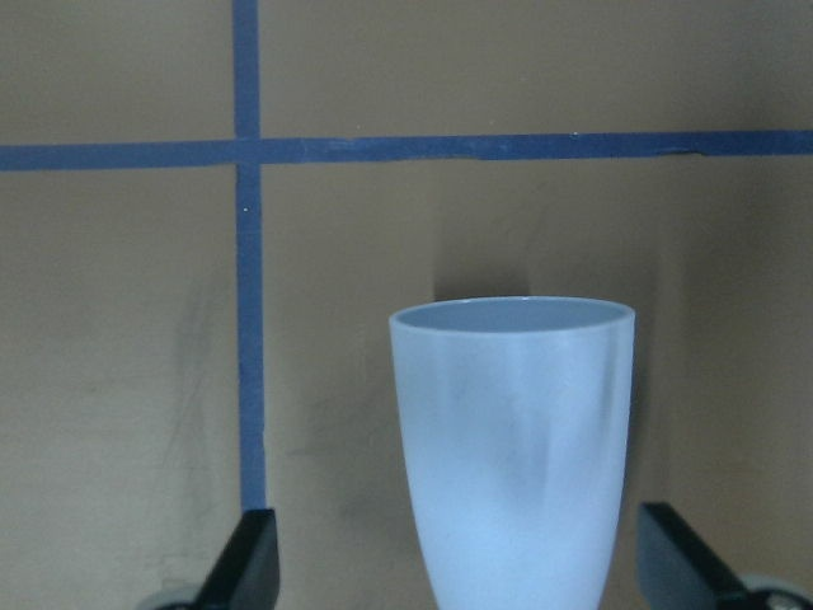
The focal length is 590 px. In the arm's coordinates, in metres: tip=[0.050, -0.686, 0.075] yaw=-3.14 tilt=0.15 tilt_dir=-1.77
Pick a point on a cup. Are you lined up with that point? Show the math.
Cup: pixel (512, 384)
Going straight down, the gripper lands at: (448, 502)
Gap right in the image ≈ 0.017 m
Gap up in the image ≈ 0.036 m
Image right, in the arm's axes = (cos(yaw), sin(yaw)) = (cos(-3.14), sin(-3.14)) = (-1.000, -0.002)
Image up, in the arm's axes = (-sin(yaw), cos(yaw)) = (0.002, -1.000)
Move = gap right · image right + gap up · image up = 0.017 · (-1.000, -0.002) + 0.036 · (0.002, -1.000) = (-0.017, -0.036) m
New position = tip + move = (0.050, -0.686) + (-0.017, -0.036) = (0.033, -0.722) m
Distance to move = √((-0.017)² + (-0.036)²) = 0.040 m
Lined up (within 0.02 m)? 0.040 ≥ 0.02, so no
